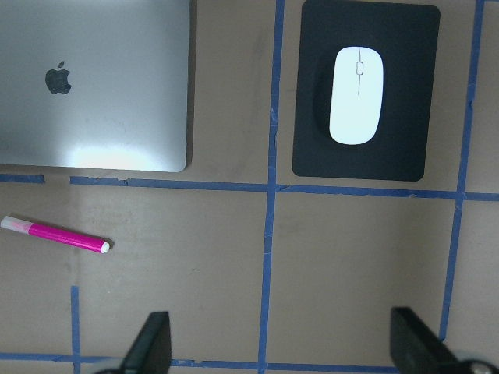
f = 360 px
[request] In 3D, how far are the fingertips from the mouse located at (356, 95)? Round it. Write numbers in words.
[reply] thirty-two centimetres
